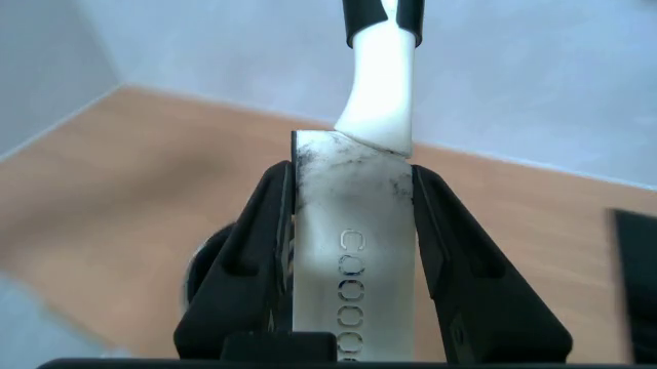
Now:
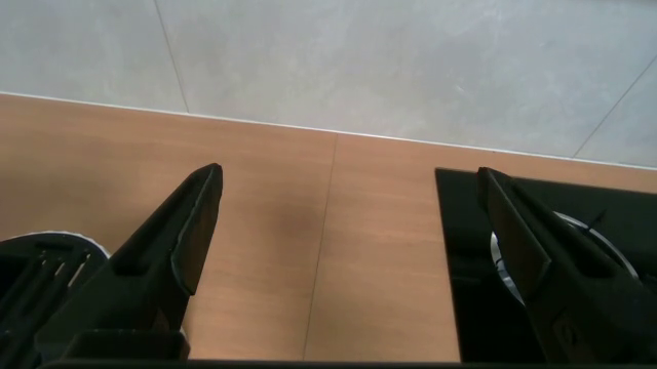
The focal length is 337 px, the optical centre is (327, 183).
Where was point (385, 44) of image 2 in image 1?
[569, 73]
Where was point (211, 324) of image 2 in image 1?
hidden
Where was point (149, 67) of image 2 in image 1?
[327, 85]
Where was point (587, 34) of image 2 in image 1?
out of view
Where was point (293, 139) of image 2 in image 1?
[447, 160]
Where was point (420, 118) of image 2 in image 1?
[597, 152]
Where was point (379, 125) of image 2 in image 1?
[543, 155]
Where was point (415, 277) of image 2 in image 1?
[579, 323]
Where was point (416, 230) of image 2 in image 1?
[582, 272]
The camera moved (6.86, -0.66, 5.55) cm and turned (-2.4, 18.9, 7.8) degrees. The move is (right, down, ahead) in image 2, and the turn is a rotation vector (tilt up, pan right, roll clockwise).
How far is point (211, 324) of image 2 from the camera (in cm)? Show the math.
Same point in image 1: hidden, so can't triangulate
Depth by eye ≈ 43.9 cm
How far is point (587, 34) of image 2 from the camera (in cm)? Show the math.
Same point in image 1: out of view, so can't triangulate
Depth by eye ≈ 51.2 cm
